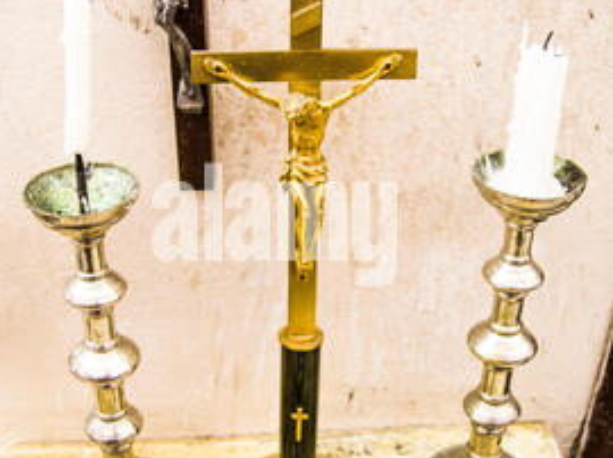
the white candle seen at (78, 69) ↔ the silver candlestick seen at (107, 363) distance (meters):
0.225
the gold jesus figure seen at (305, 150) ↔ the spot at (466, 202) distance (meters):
0.209
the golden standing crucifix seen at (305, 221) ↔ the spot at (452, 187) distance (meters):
0.186
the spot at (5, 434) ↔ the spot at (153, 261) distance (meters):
0.216
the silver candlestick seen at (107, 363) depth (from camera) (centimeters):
96.3
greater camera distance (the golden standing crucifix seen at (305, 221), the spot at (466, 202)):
spot at (466, 202)
